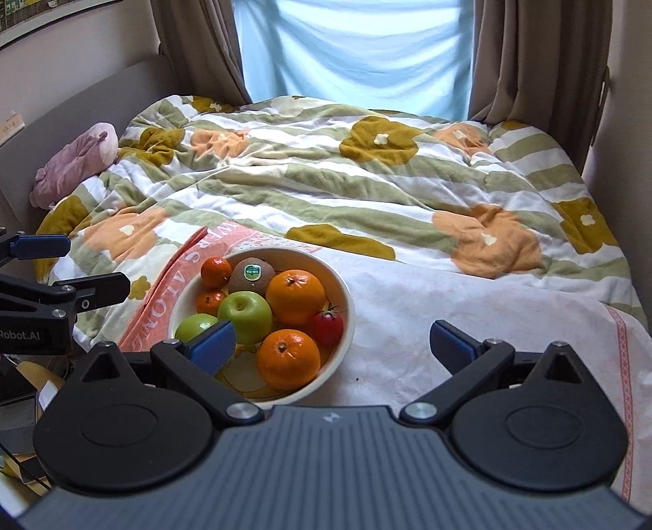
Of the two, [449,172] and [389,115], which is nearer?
[449,172]

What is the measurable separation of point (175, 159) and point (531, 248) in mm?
1134

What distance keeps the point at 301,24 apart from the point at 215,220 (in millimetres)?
1111

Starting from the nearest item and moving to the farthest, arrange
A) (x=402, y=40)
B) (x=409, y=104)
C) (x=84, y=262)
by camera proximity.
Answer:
(x=84, y=262)
(x=402, y=40)
(x=409, y=104)

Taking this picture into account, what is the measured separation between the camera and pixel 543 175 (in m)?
0.812

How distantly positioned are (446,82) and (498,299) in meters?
1.274

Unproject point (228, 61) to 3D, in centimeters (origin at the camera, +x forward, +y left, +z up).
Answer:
(124.8, 50.4, 94.7)

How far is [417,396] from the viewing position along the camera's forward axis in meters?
0.264

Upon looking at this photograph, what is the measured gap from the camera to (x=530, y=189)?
71.8cm

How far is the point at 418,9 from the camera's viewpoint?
99.3 centimetres

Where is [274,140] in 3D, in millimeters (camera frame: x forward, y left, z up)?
(1005, 191, 387)

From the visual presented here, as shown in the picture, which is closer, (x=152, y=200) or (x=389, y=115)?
(x=152, y=200)

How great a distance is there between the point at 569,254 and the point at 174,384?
0.829 meters

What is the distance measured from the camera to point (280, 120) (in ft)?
3.834

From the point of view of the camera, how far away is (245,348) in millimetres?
302

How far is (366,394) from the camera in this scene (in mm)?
270

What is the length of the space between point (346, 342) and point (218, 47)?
151.1cm

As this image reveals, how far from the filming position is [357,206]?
752mm

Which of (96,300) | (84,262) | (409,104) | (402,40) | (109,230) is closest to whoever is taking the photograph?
(96,300)

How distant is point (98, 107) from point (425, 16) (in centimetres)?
147.8

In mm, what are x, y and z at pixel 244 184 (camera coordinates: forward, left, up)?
(871, 254, 201)

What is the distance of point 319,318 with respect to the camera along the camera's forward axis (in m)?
0.293

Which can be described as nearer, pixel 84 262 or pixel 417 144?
pixel 84 262
